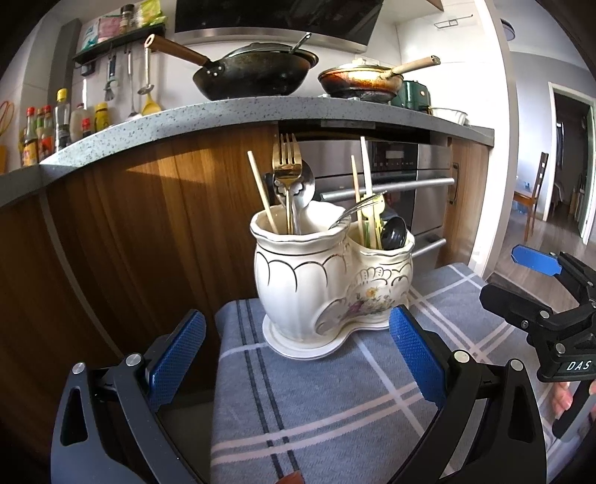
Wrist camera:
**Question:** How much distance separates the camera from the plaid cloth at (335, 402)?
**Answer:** 7.2 inches or so.

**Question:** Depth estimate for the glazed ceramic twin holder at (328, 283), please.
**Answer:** It's roughly 7.1 inches from the lens.

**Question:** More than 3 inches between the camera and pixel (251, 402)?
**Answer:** Yes

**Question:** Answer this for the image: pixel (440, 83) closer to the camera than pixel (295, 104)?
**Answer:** No

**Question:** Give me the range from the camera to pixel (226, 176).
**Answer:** It's roughly 14.4 inches from the lens.

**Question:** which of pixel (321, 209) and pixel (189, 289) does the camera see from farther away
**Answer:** Pixel (189, 289) is more distant.

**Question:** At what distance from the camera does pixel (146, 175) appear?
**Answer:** Roughly 11.9 inches.

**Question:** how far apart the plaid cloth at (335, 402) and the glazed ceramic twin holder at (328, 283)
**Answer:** Around 4.9 inches.

